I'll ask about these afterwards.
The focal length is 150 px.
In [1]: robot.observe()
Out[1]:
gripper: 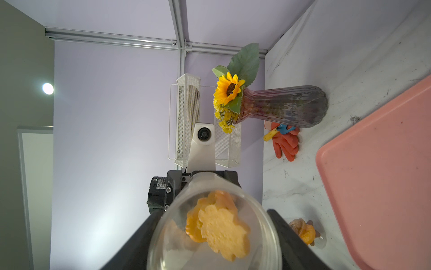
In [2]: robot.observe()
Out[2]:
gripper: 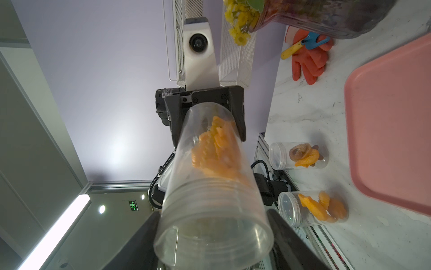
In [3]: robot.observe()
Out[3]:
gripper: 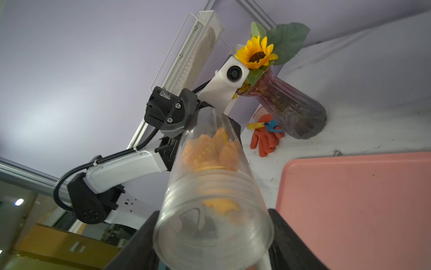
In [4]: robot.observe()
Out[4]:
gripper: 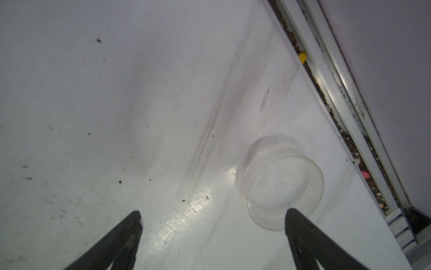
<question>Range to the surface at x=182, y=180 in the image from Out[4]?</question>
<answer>~123 millimeters</answer>
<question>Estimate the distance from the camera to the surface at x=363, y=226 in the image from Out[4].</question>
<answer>~166 millimeters</answer>
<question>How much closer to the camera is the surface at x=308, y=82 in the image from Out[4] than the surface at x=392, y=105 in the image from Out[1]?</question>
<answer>115 millimeters</answer>
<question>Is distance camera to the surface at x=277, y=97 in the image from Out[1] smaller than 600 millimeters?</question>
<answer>yes</answer>
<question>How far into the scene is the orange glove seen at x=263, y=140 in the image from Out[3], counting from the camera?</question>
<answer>~514 millimeters</answer>
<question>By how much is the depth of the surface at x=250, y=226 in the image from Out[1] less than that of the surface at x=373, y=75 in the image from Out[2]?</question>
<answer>191 millimeters</answer>
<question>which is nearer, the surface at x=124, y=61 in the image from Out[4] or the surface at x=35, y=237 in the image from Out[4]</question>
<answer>the surface at x=124, y=61 in the image from Out[4]</answer>
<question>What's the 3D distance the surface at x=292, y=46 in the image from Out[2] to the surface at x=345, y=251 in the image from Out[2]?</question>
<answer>~504 millimeters</answer>
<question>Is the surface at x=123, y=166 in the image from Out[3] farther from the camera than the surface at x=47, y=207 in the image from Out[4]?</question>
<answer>yes</answer>
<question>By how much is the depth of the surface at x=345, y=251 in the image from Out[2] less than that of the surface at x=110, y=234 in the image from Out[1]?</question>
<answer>359 millimeters</answer>
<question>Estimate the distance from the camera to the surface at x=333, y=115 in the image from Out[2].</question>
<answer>~355 millimeters</answer>
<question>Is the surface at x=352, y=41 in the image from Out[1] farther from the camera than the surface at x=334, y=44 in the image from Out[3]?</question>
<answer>no</answer>
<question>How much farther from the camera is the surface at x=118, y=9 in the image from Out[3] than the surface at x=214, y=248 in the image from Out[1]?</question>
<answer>470 millimeters</answer>
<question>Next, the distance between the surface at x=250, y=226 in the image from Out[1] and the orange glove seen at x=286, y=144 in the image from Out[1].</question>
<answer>~469 millimeters</answer>
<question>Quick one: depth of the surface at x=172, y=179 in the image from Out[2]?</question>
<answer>~97 millimeters</answer>
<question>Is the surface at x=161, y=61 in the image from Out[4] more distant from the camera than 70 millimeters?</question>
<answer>yes</answer>
